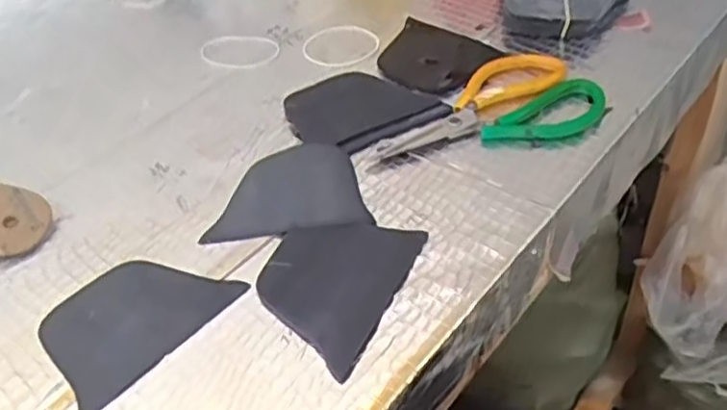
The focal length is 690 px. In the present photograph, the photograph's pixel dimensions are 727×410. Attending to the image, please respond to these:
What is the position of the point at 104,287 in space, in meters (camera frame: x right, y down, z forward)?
(-0.169, 0.054, 0.451)

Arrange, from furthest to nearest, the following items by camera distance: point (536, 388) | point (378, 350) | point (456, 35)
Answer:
point (536, 388) > point (456, 35) > point (378, 350)

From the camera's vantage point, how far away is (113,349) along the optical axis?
1.353 ft

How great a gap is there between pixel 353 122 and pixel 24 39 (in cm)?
39.7

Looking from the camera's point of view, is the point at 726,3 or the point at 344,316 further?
the point at 726,3

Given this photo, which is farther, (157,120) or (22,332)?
(157,120)

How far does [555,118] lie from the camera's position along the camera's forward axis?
55.6cm

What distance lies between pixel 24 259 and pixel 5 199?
0.167ft

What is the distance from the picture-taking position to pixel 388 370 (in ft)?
1.274

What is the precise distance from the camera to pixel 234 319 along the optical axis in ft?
1.398

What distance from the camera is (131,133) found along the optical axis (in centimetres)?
58.0

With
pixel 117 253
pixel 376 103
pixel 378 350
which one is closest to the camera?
pixel 378 350

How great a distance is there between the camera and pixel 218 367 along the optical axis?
403mm

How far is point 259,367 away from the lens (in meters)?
0.402

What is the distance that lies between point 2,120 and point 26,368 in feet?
0.931

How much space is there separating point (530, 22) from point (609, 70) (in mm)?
87

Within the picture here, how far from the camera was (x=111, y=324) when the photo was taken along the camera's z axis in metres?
0.427

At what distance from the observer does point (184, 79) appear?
24.54 inches

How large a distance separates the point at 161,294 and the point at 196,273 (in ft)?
0.087

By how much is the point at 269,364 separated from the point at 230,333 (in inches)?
1.34

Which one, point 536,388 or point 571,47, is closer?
point 571,47

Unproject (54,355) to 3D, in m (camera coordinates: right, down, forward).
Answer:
(-0.185, 0.090, 0.414)

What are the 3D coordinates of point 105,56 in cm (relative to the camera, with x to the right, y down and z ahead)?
(-25.0, -14.4, 67.0)
